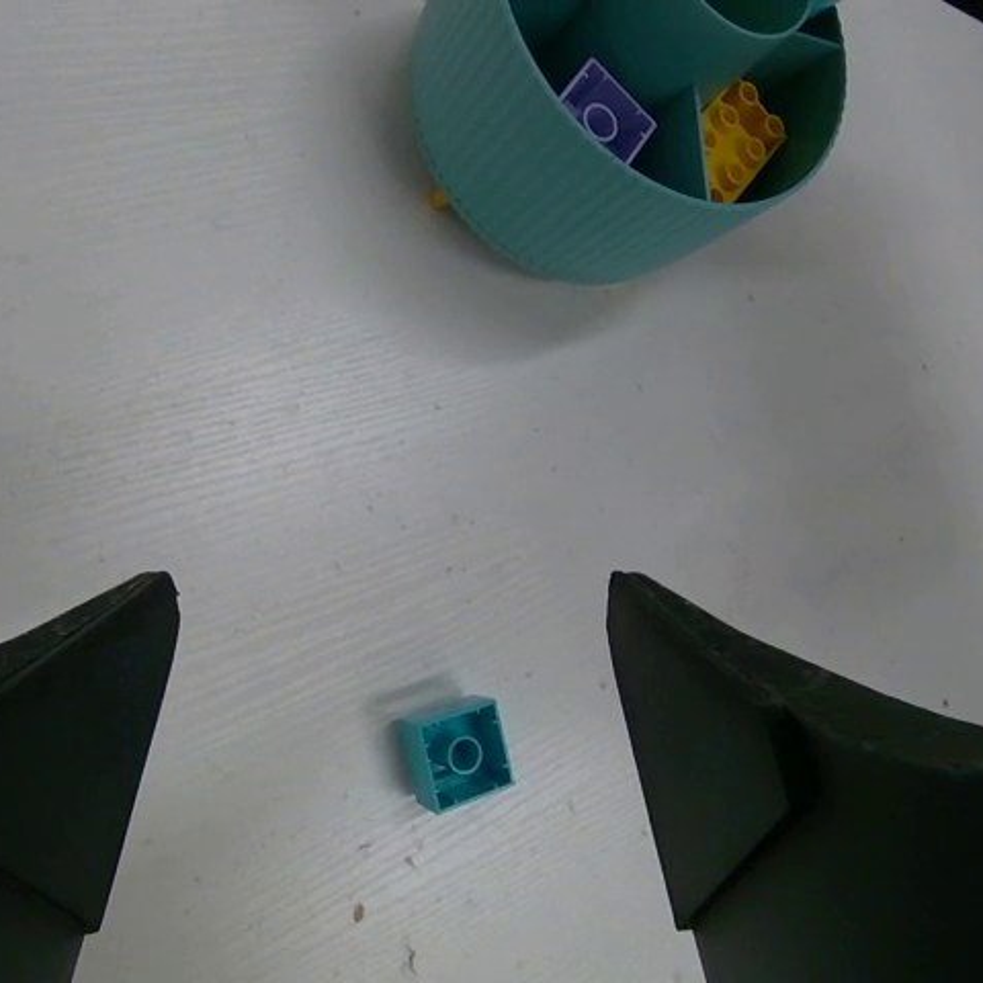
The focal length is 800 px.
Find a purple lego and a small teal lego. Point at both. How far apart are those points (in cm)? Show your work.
Purple lego: at (596, 97), depth ≈ 26.8 cm
Small teal lego: at (455, 746), depth ≈ 29.1 cm
Offset in the image plane ≈ 23.0 cm
Depth offset = 29.1 - 26.8 = 2.3 cm
Total distance = sqrt(offset in the image plane^2 + depth offset^2) = sqrt(23.0^2 + 2.3^2) = 23.1 cm
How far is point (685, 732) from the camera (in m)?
0.107
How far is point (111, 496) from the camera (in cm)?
26.8
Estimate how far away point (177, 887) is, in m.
0.260
